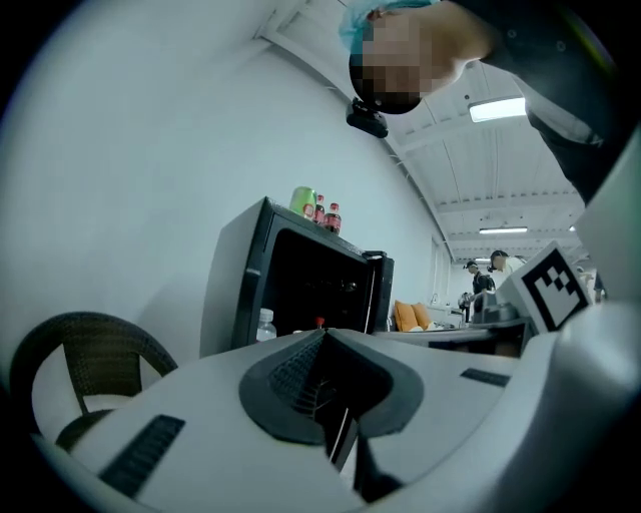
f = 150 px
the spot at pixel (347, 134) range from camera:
119.9 cm
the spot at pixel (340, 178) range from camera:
112.1 cm
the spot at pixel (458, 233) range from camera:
340.5 cm
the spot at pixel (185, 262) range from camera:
51.7 cm
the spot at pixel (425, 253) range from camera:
261.4 cm
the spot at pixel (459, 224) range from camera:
297.7 cm
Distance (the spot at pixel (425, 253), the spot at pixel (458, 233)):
206.6 cm
